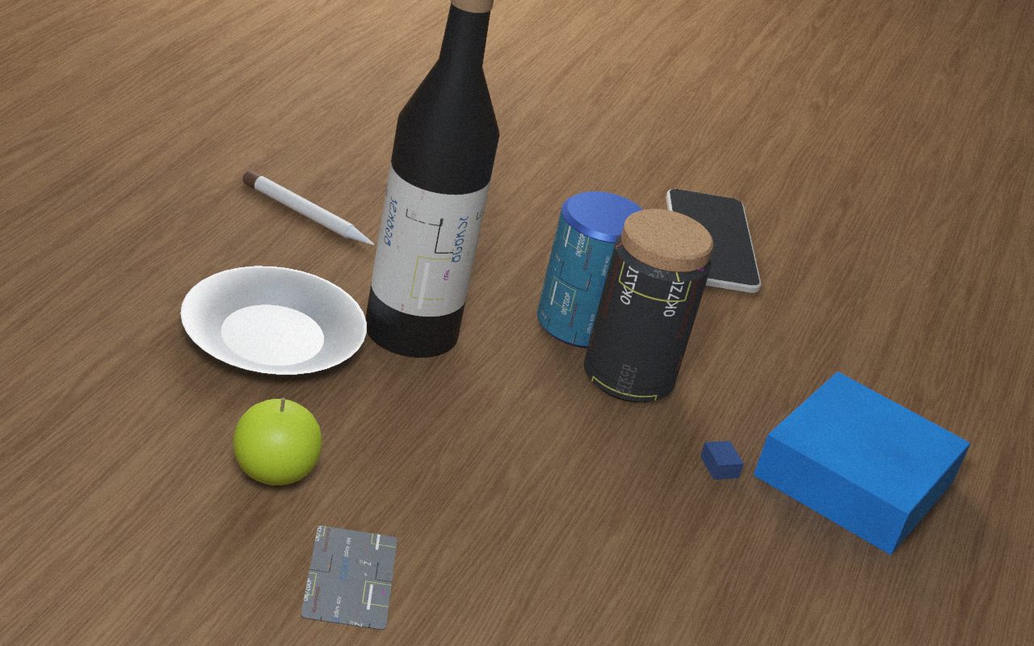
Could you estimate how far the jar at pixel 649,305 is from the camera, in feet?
About 3.9 feet

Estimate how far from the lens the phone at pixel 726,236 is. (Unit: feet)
About 4.8 feet

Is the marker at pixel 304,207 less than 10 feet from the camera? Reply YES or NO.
YES

